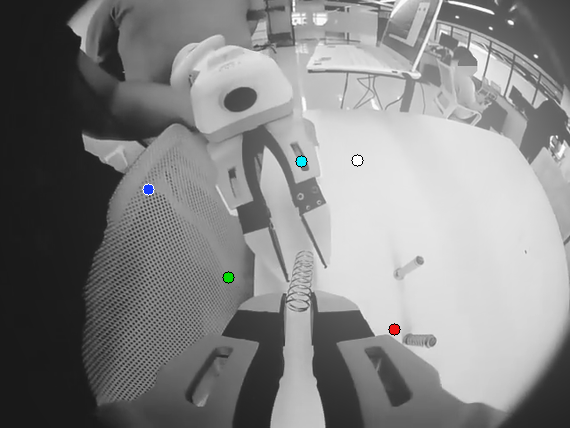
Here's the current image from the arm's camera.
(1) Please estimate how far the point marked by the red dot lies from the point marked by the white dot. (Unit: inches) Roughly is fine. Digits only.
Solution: 11
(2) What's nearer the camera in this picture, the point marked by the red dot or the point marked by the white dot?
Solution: point marked by the red dot
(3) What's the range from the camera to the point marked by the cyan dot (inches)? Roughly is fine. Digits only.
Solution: 6
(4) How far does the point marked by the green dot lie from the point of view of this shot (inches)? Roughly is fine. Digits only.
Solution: 9
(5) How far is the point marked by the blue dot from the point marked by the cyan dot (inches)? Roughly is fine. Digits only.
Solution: 6
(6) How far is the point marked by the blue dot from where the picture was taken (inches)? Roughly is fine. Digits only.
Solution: 6
